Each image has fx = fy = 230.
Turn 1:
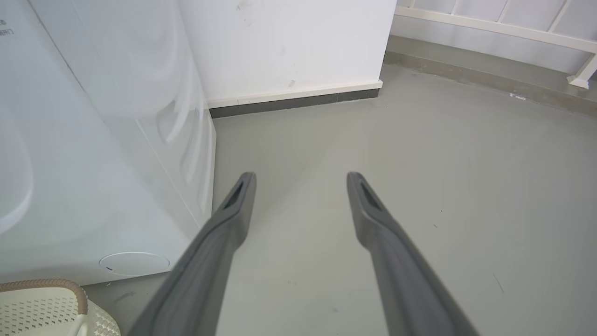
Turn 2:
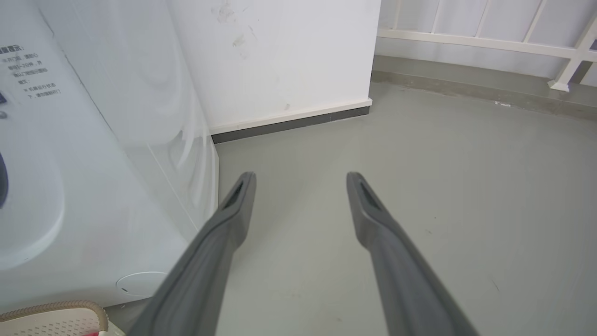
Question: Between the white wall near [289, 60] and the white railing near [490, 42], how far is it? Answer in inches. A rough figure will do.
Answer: 45 inches

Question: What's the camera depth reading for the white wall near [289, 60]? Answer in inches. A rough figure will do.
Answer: 33 inches

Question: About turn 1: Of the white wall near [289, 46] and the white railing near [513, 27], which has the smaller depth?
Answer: the white wall

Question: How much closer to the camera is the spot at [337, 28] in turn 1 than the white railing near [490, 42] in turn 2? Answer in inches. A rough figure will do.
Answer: 16 inches

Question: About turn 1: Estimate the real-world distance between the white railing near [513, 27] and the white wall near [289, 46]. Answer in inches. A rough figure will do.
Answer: 46 inches

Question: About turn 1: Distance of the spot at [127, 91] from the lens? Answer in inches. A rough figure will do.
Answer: 11 inches

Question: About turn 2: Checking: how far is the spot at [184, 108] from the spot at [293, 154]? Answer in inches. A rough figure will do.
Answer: 16 inches

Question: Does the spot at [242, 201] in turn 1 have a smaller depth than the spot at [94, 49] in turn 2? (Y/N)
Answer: Y

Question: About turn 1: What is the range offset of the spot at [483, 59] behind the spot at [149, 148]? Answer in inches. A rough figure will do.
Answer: 33 inches

